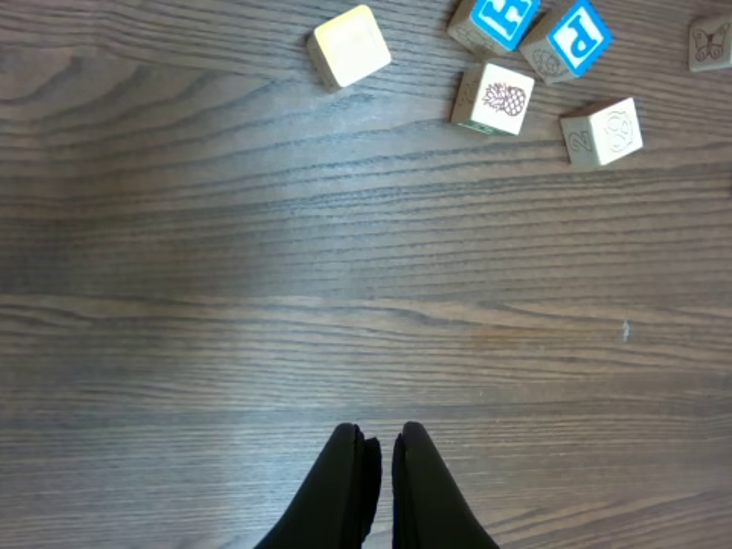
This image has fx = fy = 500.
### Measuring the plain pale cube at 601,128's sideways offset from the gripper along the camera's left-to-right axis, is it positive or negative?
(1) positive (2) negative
1

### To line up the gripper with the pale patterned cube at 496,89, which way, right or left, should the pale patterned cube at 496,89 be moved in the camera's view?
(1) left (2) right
1

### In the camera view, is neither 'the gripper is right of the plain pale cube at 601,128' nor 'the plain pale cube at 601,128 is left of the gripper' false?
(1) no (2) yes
1

